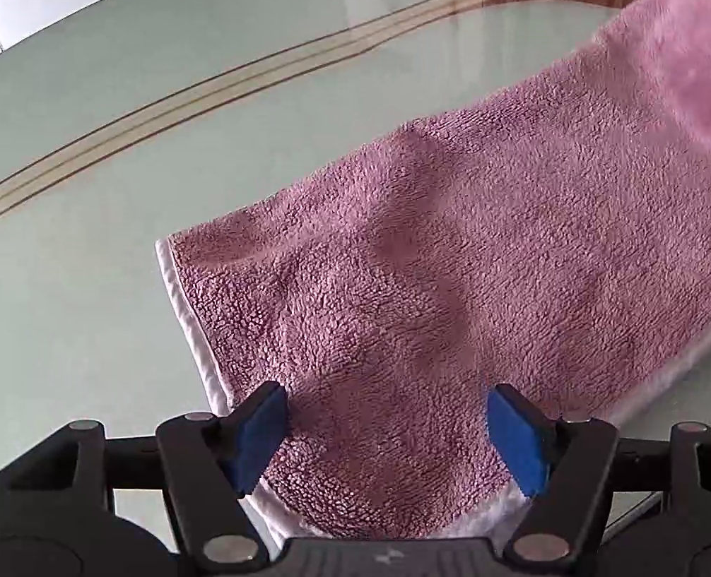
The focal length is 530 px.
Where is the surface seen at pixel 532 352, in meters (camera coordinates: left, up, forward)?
(-0.059, -0.022, 0.170)

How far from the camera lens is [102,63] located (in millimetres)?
424

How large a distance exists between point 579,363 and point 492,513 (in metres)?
0.058

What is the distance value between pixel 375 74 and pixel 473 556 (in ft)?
1.061

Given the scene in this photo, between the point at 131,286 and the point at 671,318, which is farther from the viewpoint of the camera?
the point at 131,286

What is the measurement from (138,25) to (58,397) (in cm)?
40.3

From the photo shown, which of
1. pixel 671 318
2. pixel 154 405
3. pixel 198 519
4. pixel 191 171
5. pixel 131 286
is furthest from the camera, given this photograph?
pixel 191 171

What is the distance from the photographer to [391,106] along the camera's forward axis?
1.014 feet

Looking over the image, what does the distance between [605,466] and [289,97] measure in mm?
308

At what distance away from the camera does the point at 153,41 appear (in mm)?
427

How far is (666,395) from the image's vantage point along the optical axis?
170 mm

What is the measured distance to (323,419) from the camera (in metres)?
0.165

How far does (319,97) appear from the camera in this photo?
0.326m

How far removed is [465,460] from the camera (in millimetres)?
155

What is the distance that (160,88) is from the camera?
1.215ft

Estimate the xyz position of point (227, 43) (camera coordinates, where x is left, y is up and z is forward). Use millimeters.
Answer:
(107, 198, 395)

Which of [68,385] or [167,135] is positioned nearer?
[68,385]

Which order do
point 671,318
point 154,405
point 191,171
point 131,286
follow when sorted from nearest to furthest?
1. point 671,318
2. point 154,405
3. point 131,286
4. point 191,171

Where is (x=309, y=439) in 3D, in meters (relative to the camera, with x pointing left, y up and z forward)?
(0.015, -0.047, 0.162)

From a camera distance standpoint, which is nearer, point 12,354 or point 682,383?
point 682,383

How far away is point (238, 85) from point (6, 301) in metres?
0.213

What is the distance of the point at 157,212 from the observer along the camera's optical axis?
0.944 ft

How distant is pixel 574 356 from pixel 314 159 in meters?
0.182
